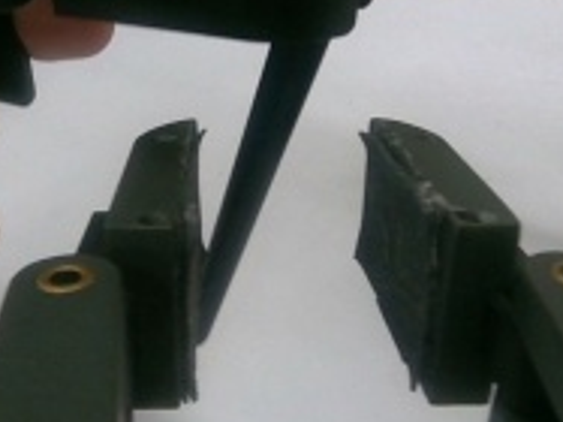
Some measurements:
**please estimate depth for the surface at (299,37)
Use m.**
Looks like 0.077 metres.

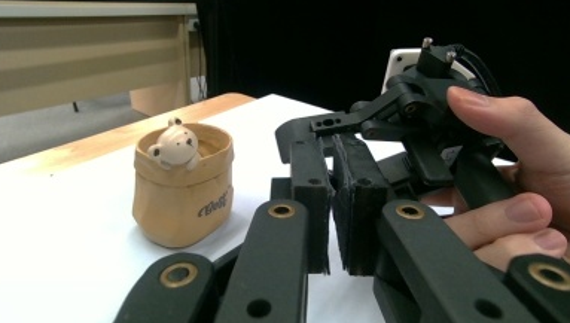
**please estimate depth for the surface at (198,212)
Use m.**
Looks like 0.252 metres.

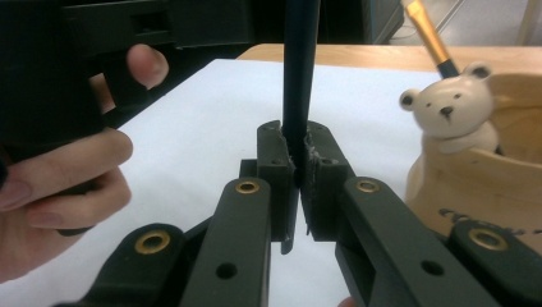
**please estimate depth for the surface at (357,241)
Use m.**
Looks like 0.074 metres.

